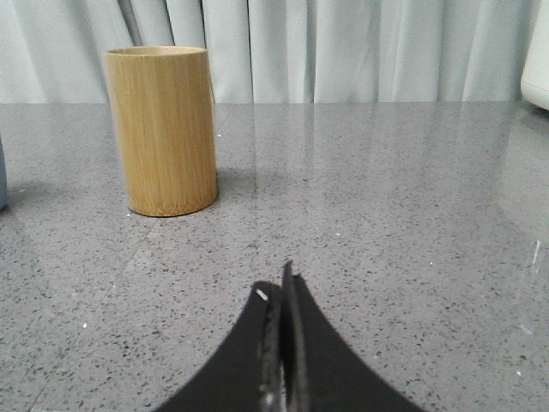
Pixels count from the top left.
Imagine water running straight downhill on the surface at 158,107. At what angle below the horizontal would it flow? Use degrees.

90

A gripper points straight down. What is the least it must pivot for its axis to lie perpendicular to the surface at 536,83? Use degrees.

87

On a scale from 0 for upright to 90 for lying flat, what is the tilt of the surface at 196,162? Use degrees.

2

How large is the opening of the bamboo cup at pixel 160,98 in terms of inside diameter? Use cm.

7.5

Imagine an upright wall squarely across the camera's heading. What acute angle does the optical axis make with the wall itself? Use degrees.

64

